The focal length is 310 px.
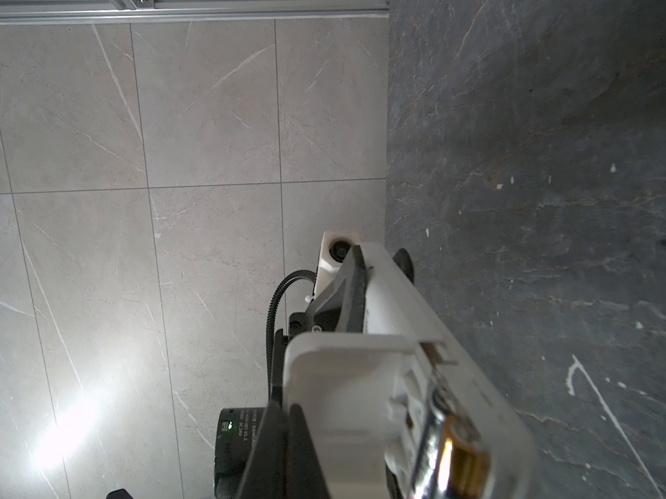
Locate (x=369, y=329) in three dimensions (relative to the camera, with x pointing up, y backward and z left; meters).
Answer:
(-0.033, -0.139, -0.014)

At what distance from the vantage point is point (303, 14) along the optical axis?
530 millimetres

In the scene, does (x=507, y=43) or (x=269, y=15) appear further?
(x=269, y=15)

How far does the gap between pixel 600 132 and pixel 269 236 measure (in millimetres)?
487

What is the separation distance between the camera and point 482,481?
7.1cm

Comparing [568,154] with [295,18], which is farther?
[295,18]

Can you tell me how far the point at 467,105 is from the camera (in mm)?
314

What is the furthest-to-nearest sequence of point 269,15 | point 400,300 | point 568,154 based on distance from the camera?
point 269,15, point 568,154, point 400,300

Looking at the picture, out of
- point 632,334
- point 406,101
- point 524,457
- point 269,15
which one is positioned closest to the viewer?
point 524,457

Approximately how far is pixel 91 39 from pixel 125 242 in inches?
13.30

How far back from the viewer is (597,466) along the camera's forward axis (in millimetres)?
217

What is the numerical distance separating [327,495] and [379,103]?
61.4 cm

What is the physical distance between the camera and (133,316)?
57.5 centimetres

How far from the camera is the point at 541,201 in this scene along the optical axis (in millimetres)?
243

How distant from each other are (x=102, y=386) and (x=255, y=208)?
1.566 feet

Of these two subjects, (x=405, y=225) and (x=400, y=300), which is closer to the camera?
(x=400, y=300)

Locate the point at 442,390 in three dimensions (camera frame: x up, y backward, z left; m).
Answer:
(-0.034, -0.085, -0.027)

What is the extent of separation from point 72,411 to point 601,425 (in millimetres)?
833

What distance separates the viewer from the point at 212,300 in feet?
1.970

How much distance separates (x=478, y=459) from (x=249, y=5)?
2.063ft

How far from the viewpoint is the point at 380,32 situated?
56.7 cm

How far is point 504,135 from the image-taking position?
0.272 metres

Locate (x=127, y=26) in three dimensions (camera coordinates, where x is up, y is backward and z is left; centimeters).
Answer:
(36.3, -47.7, 35.5)
